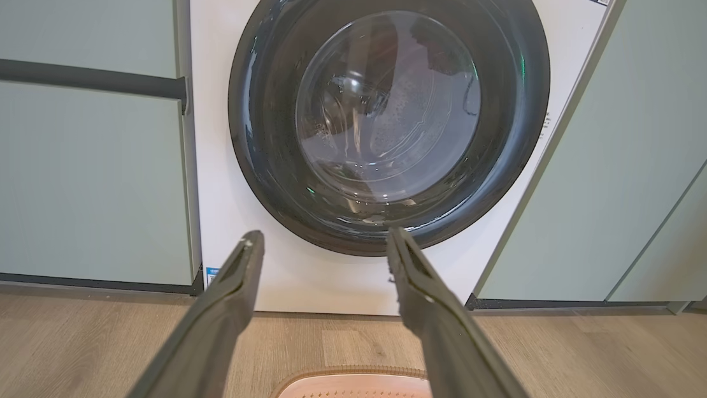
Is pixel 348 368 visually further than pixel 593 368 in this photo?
No

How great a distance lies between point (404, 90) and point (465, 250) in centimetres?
36.4

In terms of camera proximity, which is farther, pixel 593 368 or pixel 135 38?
pixel 593 368

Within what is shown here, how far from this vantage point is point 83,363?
0.53 m

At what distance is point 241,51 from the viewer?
0.40 m

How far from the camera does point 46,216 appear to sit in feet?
1.65

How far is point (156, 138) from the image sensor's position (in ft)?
1.54

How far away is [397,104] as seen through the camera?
1.700ft

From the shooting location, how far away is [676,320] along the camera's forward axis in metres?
1.00

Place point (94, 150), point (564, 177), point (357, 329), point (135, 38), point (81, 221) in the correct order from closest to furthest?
point (135, 38), point (94, 150), point (81, 221), point (564, 177), point (357, 329)

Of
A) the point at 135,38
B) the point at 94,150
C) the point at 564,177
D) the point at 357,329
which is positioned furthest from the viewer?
the point at 357,329

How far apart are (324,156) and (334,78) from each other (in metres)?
0.13

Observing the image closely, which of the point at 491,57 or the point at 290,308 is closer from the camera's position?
the point at 491,57

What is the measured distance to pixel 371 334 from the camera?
720 millimetres

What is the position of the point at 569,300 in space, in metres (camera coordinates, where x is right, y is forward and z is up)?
(0.588, 0.868, -0.277)

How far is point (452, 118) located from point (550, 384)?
0.65 metres

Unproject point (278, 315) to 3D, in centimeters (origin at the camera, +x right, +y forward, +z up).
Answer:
(-17.3, 71.3, -27.0)

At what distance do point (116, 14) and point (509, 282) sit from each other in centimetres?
91.6

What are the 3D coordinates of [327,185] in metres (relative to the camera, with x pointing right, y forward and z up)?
(-0.047, 0.550, 0.023)

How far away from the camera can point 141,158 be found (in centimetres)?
48.1

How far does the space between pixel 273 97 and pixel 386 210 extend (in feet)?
0.91

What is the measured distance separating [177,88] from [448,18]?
401 mm

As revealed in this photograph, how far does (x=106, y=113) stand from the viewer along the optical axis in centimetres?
43.7
